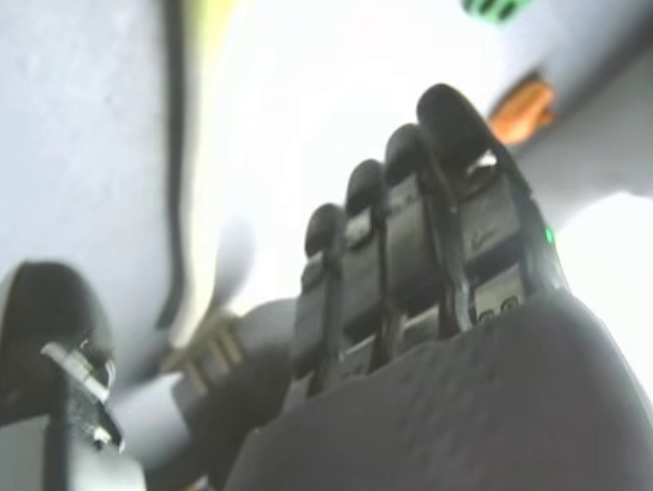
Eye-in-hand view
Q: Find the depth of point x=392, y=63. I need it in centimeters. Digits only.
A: 26.5
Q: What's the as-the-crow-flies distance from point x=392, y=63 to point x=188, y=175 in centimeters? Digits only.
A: 12.7
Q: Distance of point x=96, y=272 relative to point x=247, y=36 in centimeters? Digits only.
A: 17.8
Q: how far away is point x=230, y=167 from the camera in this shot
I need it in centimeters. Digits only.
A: 26.8
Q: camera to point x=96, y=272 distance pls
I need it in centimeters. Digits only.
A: 29.6
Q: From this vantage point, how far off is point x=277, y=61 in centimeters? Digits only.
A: 22.8
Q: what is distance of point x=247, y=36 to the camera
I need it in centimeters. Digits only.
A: 20.6
